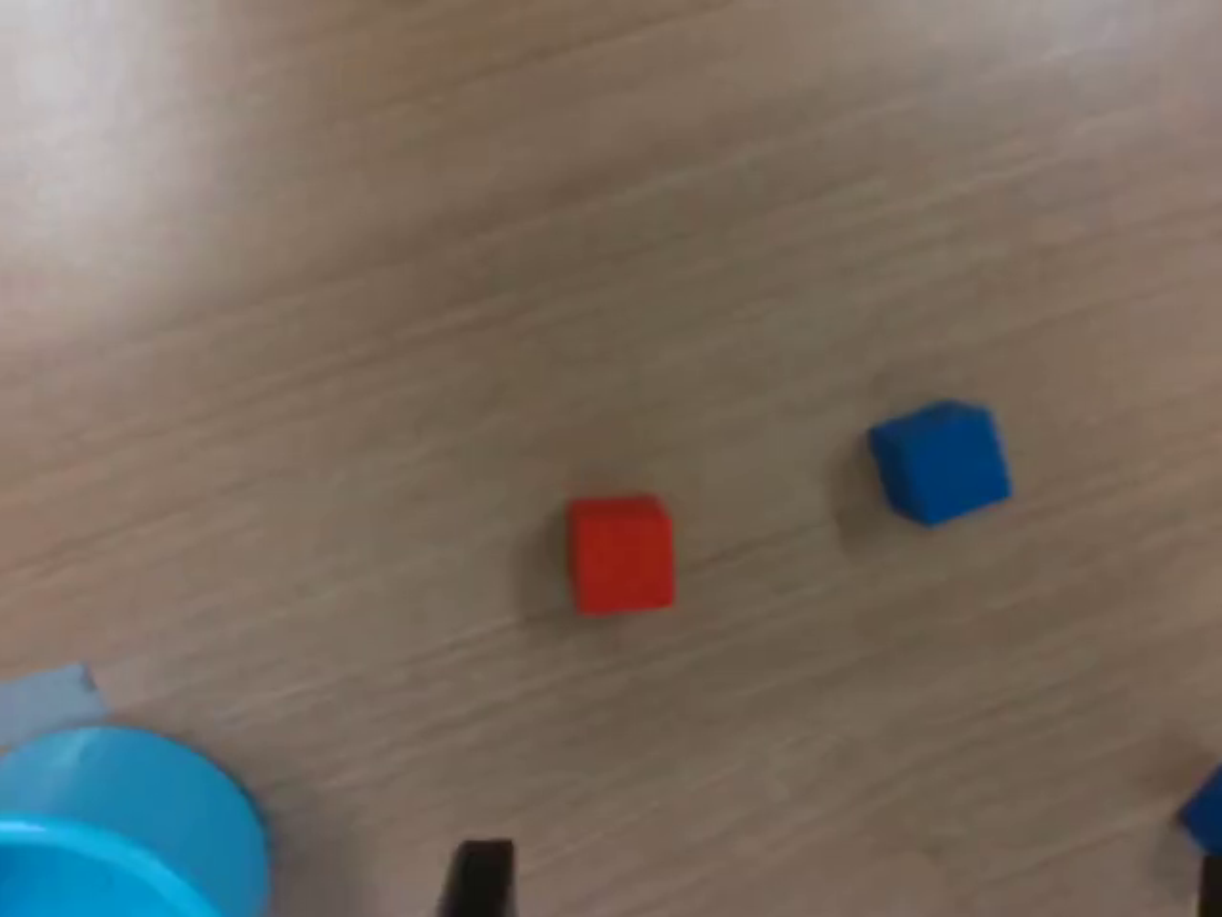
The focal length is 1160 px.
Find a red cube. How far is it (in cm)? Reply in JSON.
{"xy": [621, 554], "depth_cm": 30.1}
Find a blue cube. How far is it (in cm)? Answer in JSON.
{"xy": [940, 461], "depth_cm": 31.3}
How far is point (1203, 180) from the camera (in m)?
0.339
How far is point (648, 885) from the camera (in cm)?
34.5
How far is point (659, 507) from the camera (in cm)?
31.6
